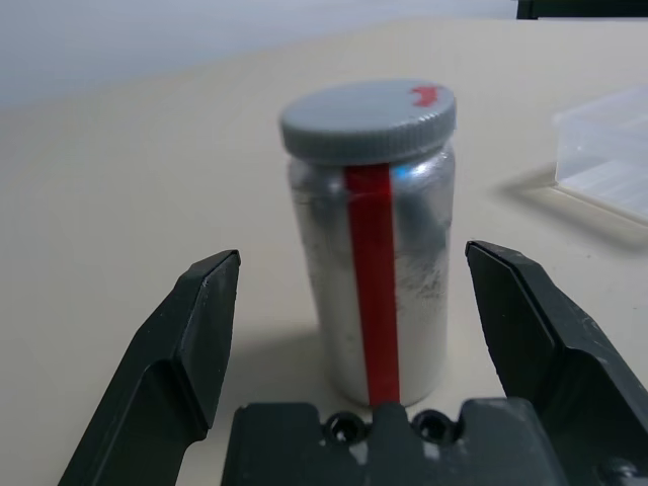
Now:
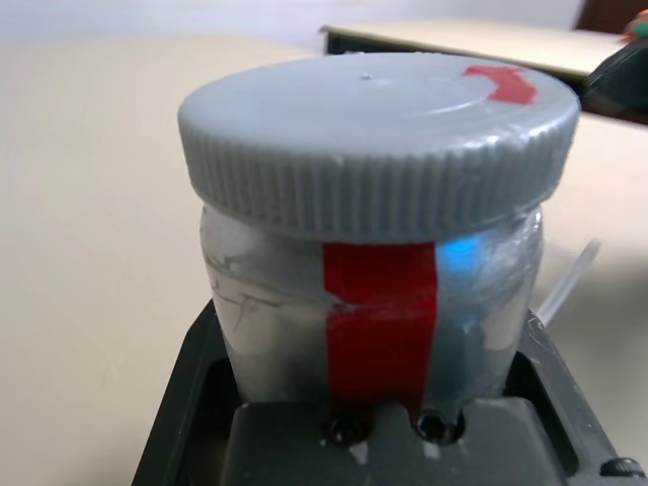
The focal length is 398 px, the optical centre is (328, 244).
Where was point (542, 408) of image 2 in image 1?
on the gripper
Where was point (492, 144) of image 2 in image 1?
moved
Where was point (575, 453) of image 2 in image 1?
on the gripper
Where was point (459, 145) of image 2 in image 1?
moved
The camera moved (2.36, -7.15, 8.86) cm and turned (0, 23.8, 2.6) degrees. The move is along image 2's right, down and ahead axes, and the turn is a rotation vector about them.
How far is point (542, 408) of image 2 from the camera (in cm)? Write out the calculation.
In image 1: it moves with the camera, so can't triangulate
Depth by eye ≈ 6.9 cm
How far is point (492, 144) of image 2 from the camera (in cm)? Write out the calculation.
In image 1: it moved, so can't triangulate
Depth by eye ≈ 4.9 cm
